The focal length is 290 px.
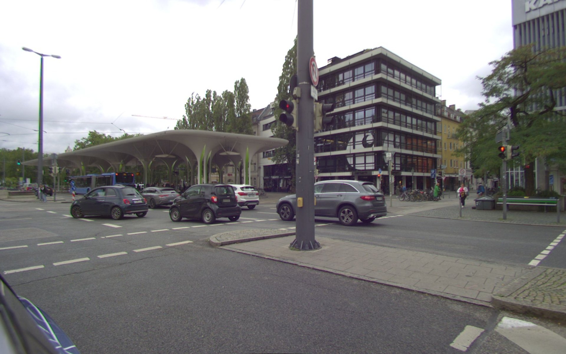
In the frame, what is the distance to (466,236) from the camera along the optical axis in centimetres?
830

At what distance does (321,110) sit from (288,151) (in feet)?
145

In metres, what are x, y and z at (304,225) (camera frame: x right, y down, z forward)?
(0.99, 1.84, 11.16)

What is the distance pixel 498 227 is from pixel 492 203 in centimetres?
782

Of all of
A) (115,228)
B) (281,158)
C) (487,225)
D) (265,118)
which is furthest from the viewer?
(265,118)

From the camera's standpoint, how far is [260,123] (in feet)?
228

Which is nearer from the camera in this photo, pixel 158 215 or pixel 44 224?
pixel 44 224

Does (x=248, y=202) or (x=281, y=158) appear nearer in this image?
(x=248, y=202)

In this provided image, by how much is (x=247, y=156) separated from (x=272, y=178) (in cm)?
2918

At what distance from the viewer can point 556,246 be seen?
7027 mm

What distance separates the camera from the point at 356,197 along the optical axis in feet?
34.4

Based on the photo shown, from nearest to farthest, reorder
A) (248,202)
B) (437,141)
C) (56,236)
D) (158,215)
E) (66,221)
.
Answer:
(56,236)
(66,221)
(158,215)
(248,202)
(437,141)

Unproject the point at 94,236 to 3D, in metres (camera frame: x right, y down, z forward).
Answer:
(-5.59, 1.78, 8.94)

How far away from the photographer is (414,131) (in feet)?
165

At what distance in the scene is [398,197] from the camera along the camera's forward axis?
31.8ft

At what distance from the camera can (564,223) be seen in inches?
448

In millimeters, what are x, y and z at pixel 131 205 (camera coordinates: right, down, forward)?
(-6541, 1271, 13067)

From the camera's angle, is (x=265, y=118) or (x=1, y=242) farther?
(x=265, y=118)

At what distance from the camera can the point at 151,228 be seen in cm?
1067

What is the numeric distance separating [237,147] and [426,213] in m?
22.2

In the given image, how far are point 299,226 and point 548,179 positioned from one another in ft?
91.8

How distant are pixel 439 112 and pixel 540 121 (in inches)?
1989

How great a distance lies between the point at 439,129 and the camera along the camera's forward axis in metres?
60.8
